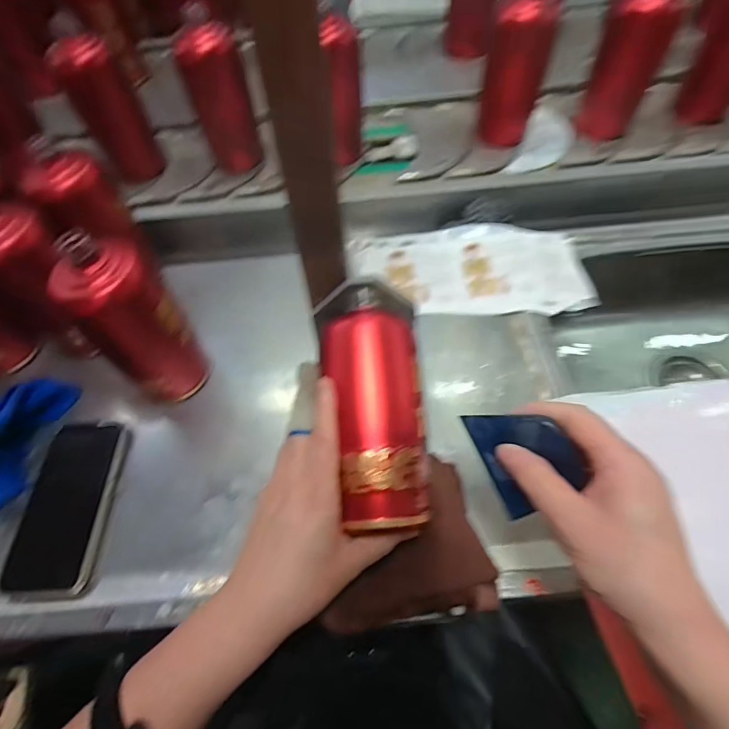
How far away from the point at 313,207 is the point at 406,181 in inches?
13.07

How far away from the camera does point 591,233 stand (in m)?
0.547

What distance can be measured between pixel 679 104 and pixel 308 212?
64.5 centimetres

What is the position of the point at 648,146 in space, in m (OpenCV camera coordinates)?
(0.395, -0.303, 0.600)

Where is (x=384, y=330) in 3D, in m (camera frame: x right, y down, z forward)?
(0.016, -0.027, 0.343)

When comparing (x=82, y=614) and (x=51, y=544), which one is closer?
(x=82, y=614)

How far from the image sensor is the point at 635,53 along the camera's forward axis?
1.746ft

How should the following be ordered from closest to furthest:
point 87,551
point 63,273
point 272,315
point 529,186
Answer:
point 63,273, point 87,551, point 529,186, point 272,315

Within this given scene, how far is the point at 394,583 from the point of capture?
12.66 inches

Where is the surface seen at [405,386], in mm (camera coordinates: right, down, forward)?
(32, 16, 340)

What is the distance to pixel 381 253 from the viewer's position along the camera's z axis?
22.21 inches

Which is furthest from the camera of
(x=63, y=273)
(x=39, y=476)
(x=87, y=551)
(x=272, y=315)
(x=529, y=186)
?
(x=272, y=315)

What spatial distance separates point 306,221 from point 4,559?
389mm

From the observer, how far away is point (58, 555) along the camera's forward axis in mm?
408

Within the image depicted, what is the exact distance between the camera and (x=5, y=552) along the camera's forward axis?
0.377m

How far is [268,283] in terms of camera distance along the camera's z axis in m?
0.746

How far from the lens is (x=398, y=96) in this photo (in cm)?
76.6

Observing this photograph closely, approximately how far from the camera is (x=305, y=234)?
12.85 inches

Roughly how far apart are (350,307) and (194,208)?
35.4cm

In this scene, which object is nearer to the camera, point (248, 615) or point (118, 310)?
point (248, 615)

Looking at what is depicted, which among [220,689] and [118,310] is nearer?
[220,689]

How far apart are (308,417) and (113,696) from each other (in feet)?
0.664

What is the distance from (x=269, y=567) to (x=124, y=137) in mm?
589
